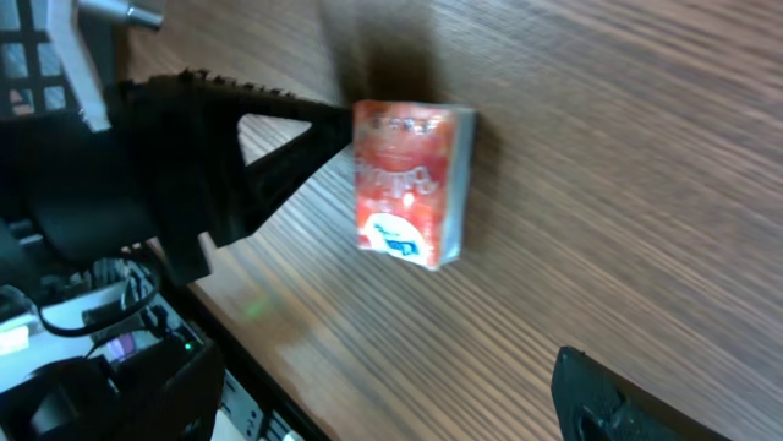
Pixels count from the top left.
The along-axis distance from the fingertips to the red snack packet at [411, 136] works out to 9.6 centimeters.
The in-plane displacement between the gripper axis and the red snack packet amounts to 1.0 centimeters right and 3.3 centimeters up.
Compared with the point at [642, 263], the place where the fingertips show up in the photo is lower.
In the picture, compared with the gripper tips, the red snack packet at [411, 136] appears higher.
